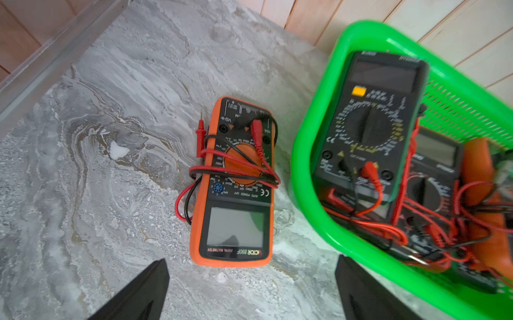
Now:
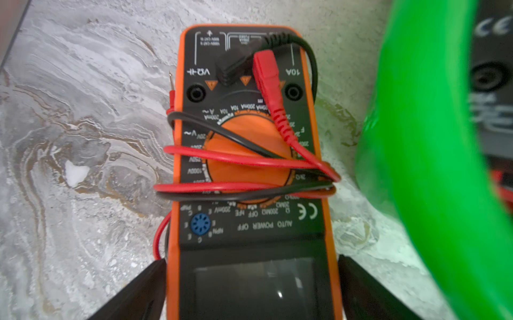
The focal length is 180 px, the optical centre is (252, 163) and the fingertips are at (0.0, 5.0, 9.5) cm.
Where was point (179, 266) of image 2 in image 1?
[205, 204]
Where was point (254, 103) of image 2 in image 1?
[249, 140]
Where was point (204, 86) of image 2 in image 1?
[227, 126]
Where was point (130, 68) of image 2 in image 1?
[170, 96]
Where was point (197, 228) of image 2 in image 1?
[216, 189]
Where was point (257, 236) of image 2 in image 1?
[241, 198]
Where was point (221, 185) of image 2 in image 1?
[232, 170]
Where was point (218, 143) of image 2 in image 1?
[231, 153]
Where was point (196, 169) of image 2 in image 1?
[219, 163]
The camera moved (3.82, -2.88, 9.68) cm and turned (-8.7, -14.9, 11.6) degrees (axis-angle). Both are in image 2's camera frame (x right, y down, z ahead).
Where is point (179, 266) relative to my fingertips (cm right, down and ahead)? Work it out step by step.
Same point in image 1: (205, 204)
Lens distortion: small
Without the rotation = (205, 204) rotated by (8.7, 14.9, -11.6) degrees = (259, 179)
Parallax in y = 179 - 266 = -87 px
Pixels from centre = 179 - 163 = 16 px
Depth = (focal length · move down - pixels from centre · move ahead) / parallax = (180 · (-2.88) - 16 · 9.68) / (-87) = (-518.4 - 154.88) / (-87) = -673.28 / (-87) = 7.7 cm
Right of the camera ≈ -3.1 cm
Down from the camera ≈ 4.2 cm
From the fingertips = (right, down, depth) - fingertips = (-3.1, 4.2, 7.7) - (0.0, 5.0, 9.5) = (-3.1, -0.8, -1.8) cm
If I closed now, would that point be between the fingertips? maybe
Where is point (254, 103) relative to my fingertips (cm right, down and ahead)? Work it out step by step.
Same point in image 1: (249, 140)
Lens distortion: small
Without the rotation = (249, 140) rotated by (8.7, 14.9, -11.6) degrees = (289, 107)
Parallax in x = 289 - 254 = 35 px
Pixels from centre = 289 - 252 = 37 px
Depth = (focal length · move right - pixels from centre · move ahead) / parallax = (180 · 3.82 - 37 · 9.68) / 35 = (687.6 - 358.16) / 35 = 329.44 / 35 = 9.4 cm
Right of the camera = (x - centre x) · depth / focal length = (254 - 252) · 9.4 / 180 = 0.1 cm
Down from the camera = (y - centre y) · depth / focal length = (103 - 163) · 9.4 / 180 = -3.1 cm
From the fingertips = (right, down, depth) - fingertips = (0.1, -3.1, 9.4) - (0.0, 5.0, 9.5) = (0.1, -8.1, -0.1) cm
If I closed now, would that point be between the fingertips? no
